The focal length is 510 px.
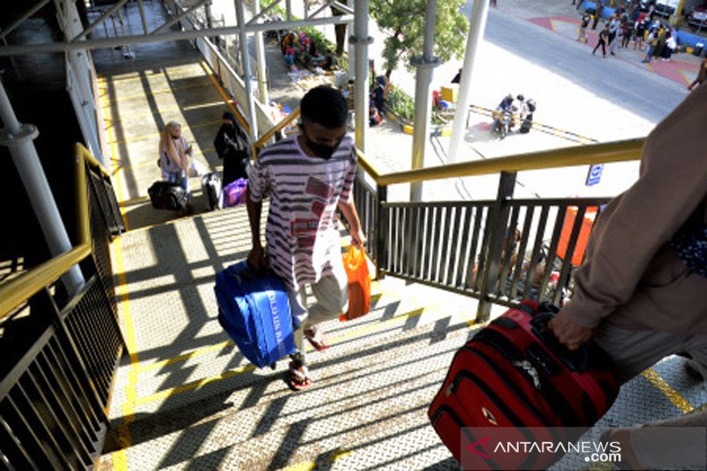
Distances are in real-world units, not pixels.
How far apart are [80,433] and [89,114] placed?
9412 mm

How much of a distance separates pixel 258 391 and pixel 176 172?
19.1ft

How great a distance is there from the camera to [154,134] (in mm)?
12781

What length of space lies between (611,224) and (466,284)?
232 centimetres

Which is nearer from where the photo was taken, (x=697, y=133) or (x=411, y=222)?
(x=697, y=133)

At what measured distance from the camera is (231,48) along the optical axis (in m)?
18.1

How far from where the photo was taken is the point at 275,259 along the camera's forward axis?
2783 millimetres

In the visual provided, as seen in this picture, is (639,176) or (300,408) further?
(300,408)

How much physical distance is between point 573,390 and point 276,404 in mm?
1736

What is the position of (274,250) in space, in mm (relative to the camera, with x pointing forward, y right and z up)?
(2766, -427, -81)

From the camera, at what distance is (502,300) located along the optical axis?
3.30m

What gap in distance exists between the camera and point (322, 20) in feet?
26.8

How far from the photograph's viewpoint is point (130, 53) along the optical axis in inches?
696

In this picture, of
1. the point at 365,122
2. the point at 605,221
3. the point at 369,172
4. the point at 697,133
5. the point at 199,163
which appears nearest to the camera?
the point at 697,133

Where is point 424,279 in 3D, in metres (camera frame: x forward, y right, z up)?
(4.27, 0.59, -0.37)

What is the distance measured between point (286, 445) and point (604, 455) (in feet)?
4.85

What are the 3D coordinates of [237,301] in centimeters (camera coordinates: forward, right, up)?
(254, -58, -33)

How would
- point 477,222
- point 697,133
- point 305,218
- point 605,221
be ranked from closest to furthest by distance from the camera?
1. point 697,133
2. point 605,221
3. point 305,218
4. point 477,222

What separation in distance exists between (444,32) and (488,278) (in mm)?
17376

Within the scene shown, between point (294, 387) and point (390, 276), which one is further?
point (390, 276)

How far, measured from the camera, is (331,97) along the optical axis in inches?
90.1

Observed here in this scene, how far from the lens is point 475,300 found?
14.3 ft

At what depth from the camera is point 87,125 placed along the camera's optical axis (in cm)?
896
